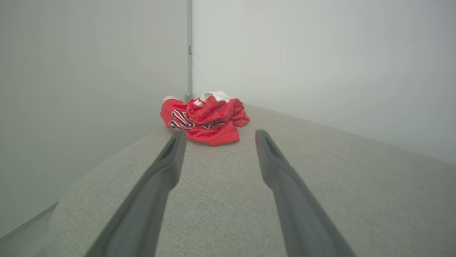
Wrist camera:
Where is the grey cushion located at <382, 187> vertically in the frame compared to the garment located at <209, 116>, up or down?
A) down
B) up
A
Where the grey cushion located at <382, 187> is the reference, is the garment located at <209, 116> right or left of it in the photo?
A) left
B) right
A
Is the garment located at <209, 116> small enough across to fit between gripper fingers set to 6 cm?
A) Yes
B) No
B
